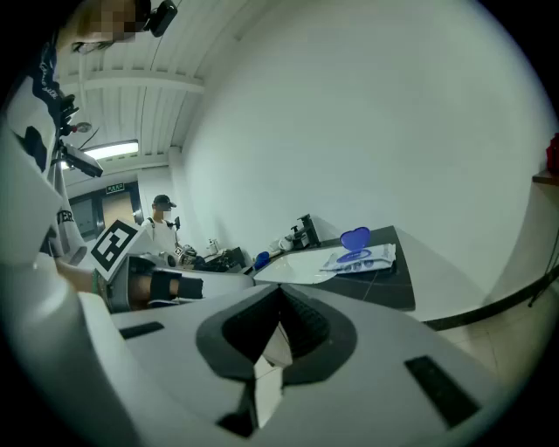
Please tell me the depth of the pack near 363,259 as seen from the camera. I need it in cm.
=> about 31.6cm
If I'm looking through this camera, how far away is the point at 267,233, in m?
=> about 1.023m
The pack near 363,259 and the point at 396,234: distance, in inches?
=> about 9.6in
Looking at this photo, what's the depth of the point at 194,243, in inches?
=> about 82.8in
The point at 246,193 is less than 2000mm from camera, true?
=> yes
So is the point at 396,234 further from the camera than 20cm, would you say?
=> yes
